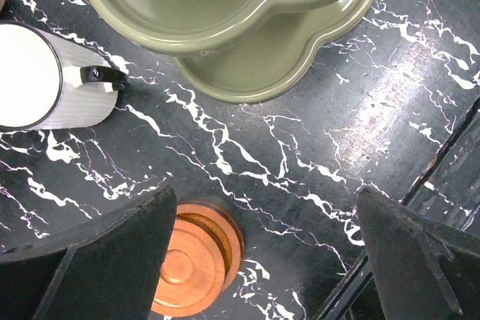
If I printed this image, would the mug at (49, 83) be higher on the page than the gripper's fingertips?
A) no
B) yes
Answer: B) yes
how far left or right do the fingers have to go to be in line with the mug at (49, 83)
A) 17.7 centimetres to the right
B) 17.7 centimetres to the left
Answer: B) 17.7 centimetres to the left
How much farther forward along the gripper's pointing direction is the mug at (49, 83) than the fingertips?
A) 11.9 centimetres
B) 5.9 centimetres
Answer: A) 11.9 centimetres
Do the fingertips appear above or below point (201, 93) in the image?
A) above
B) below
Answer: B) below
